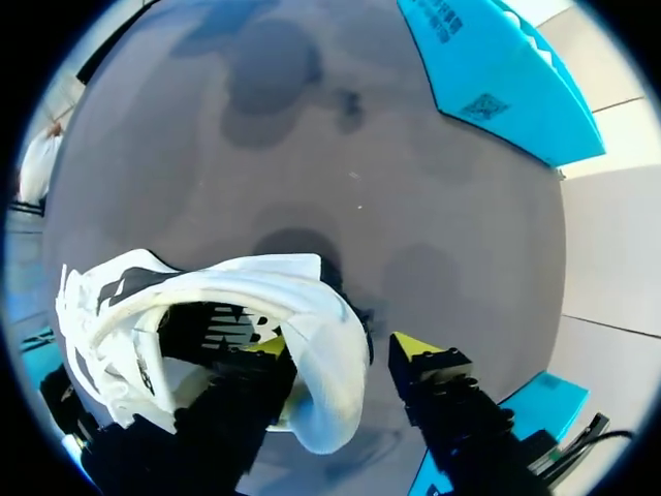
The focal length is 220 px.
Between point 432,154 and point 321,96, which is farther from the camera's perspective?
point 432,154

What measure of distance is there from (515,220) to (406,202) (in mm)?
169

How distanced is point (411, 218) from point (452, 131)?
0.397ft

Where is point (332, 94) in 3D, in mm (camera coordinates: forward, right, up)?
(163, -12, 149)

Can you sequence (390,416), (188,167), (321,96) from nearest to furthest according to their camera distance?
(188,167)
(321,96)
(390,416)

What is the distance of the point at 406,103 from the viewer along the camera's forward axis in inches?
7.03

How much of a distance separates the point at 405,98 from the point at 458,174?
0.097 m

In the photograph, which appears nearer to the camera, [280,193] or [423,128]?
[280,193]

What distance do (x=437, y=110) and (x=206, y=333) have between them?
292mm

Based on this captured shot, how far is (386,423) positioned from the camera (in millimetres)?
182

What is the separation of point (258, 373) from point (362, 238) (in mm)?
127

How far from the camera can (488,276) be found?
202mm

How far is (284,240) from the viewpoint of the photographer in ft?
0.522

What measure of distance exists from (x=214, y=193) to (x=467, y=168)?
244 mm

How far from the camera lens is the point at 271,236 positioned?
0.157 m

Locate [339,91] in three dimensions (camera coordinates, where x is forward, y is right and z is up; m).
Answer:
(0.164, -0.005, 0.154)

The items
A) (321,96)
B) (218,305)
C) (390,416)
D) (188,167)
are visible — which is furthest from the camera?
(390,416)

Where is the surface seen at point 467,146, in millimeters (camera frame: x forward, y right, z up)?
(195, 137, 121)

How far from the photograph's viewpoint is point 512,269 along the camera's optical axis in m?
0.212

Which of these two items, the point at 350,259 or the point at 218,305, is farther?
the point at 350,259

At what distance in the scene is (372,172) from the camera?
0.172 m

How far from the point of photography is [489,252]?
0.660 ft

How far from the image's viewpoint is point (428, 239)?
184 mm
